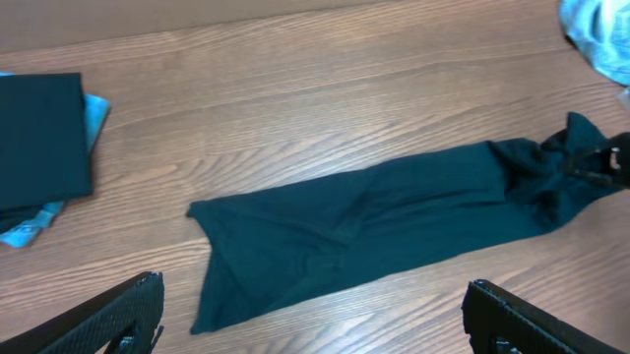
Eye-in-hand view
How big is the gap between the gripper tips and the dark garment at column 313, row 236? -> Approximately 38.3 centimetres
